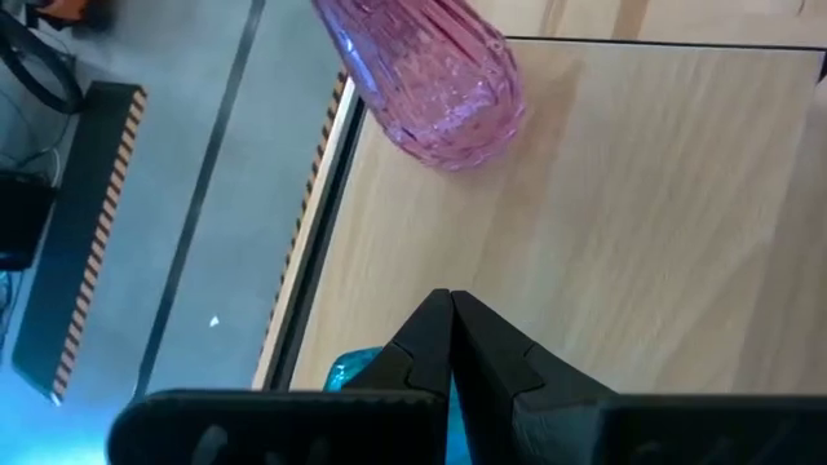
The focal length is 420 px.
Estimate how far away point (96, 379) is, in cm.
175.7
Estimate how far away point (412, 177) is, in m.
0.22
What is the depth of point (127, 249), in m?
1.77
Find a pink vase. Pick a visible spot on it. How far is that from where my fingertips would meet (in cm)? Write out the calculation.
Where the fingertips would meet: at (454, 309), depth ≈ 11.0 cm
Pink vase: at (427, 56), depth ≈ 14.9 cm
Ahead = object depth − fingertip depth = 14.9 − 11.0 = 3.9 cm
Right of the fingertips ≈ -0.6 cm
Down from the fingertips ≈ -8.3 cm
Distance = √(ahead² + right² + down²) = √(3.9² + (-0.6)² + (-8.3)²) = 9.2 cm
